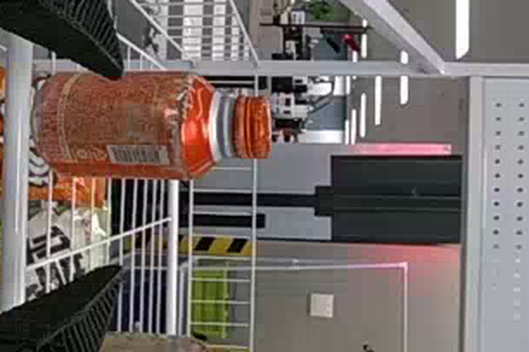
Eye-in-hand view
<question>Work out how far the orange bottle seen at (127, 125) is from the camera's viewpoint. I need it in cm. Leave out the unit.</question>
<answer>20.1</answer>
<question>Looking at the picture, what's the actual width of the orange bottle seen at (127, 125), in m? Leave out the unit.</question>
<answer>0.062</answer>
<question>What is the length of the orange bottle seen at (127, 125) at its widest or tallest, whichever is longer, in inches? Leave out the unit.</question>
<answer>5.2</answer>
